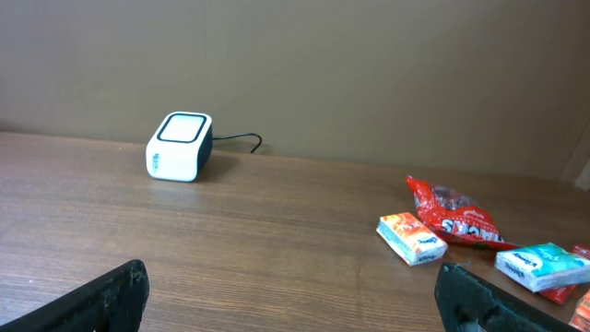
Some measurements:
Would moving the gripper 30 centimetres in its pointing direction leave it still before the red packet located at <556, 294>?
No

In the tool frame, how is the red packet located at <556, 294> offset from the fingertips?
Right 0.293 metres / down 0.197 metres / forward 0.171 metres

